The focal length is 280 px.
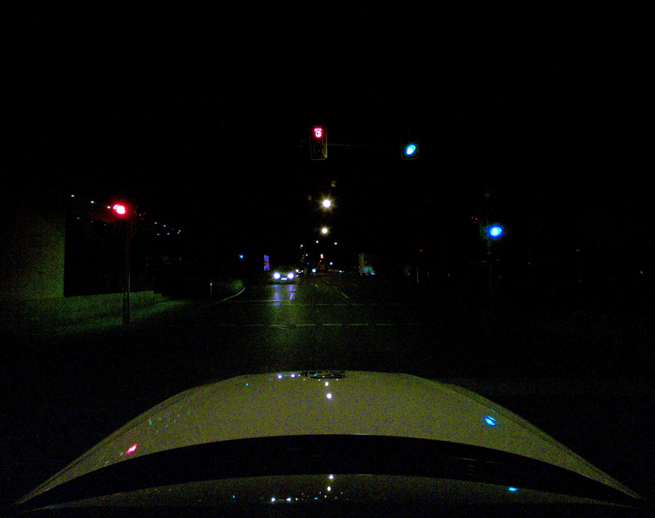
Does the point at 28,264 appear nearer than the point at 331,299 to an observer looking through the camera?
Yes

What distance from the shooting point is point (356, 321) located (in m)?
7.82

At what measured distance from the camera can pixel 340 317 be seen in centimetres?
829

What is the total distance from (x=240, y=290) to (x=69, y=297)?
9.41 meters

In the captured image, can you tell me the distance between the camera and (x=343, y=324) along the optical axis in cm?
732

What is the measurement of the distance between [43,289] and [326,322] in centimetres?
697

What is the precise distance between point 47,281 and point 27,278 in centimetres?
47

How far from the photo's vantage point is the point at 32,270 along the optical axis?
6337 mm

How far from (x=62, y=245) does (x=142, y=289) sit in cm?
350

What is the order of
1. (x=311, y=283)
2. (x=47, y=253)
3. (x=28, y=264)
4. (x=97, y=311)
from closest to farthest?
(x=28, y=264), (x=47, y=253), (x=97, y=311), (x=311, y=283)

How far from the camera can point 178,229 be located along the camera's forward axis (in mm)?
11023

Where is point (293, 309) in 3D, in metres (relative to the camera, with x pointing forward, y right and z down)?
(9.96, -1.23, 1.79)

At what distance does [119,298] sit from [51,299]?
2.35 meters

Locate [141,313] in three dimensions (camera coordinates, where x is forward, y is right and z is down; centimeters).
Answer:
(880, -599, 172)

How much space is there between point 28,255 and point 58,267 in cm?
80

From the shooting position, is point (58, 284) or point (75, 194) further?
point (58, 284)

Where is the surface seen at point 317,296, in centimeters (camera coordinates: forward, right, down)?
(1449, -53, 190)

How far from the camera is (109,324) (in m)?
7.23

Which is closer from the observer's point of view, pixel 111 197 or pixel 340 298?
pixel 111 197

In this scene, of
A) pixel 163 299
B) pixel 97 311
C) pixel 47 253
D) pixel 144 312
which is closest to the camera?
pixel 47 253

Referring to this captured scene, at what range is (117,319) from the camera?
25.6 feet

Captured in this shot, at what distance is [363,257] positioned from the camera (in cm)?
3259

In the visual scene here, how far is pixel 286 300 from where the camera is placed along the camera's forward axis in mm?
12778
